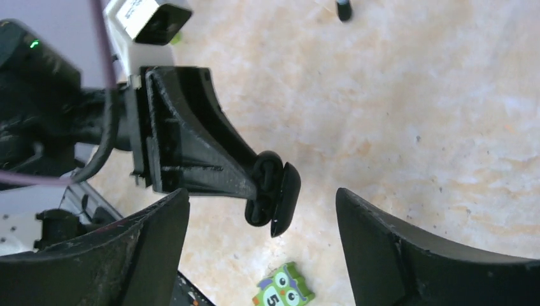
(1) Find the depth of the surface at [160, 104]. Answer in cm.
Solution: Approx. 20.6 cm
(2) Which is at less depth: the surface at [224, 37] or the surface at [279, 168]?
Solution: The surface at [279, 168]
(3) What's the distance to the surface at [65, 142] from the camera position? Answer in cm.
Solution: Approx. 25.8 cm
